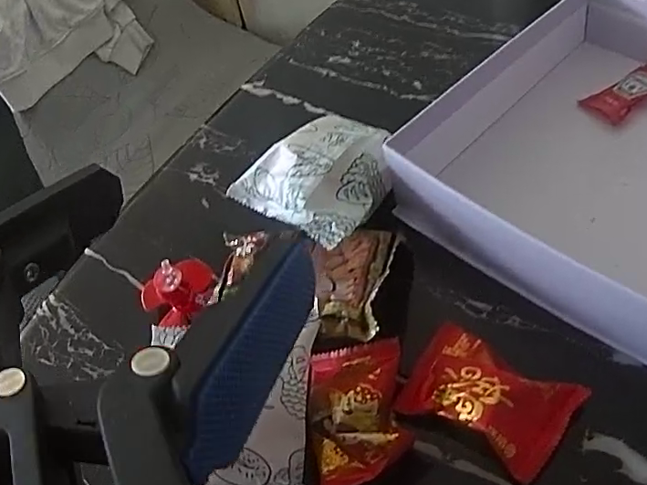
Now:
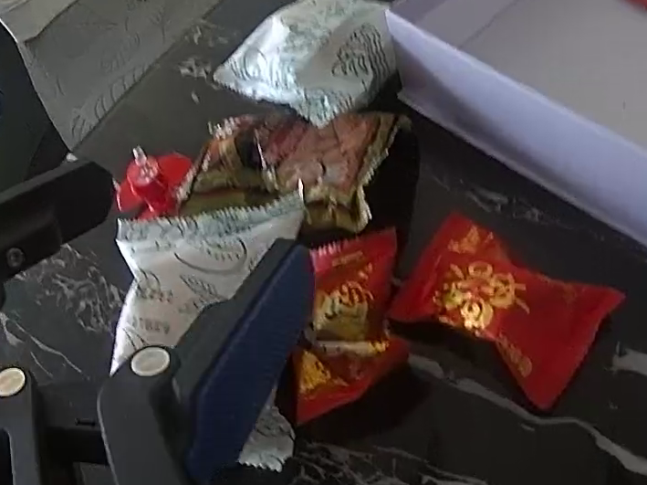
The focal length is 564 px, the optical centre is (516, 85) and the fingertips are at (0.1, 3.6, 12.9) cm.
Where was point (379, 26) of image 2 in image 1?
[376, 154]
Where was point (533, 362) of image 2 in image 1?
[516, 446]
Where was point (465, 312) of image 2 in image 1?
[459, 408]
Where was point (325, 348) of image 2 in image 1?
[344, 438]
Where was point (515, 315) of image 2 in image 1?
[501, 410]
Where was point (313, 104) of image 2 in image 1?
[321, 228]
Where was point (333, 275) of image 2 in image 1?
[346, 375]
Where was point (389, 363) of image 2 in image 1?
[398, 449]
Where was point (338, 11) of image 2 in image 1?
[338, 139]
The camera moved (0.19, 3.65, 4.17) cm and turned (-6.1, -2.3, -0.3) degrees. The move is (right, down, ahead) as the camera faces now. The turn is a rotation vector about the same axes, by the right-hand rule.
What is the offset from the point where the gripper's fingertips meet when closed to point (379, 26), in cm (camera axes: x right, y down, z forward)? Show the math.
In image 1: (376, 154)
Lens distortion: small
Corrected for the turn = (376, 154) rotated by (6.1, 2.3, 0.3) degrees = (401, 93)
Disparity in y = 93 − 26 = 67 px
Pixels from centre = 93 − 85 = 8 px
Depth = (focal length × move down − pixels from centre × move ahead) / disparity = (564 × 3.65 − 8 × 4.17) / 67 = (2058.6 − 33.36) / 67 = 2025.24 / 67 = 30.2 cm
Right of the camera ≈ -7.6 cm
Down from the camera ≈ -3.2 cm
From the fingertips = (right, down, depth) − fingertips = (-7.6, -3.2, 30.2) − (0.1, 3.6, 12.9) = (-7.7, -6.8, 17.3) cm
Between the fingers? no
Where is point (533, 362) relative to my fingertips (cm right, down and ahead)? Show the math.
In image 1: (516, 446)
Lens distortion: too large to triangulate
Estimated depth ≈ 19.0 cm
Right of the camera ≈ 0.6 cm
Down from the camera ≈ 10.2 cm
From the fingertips = (right, down, depth) − fingertips = (0.6, 10.2, 19.0) − (0.1, 3.6, 12.9) = (0.5, 6.6, 6.1) cm
Between the fingers? no
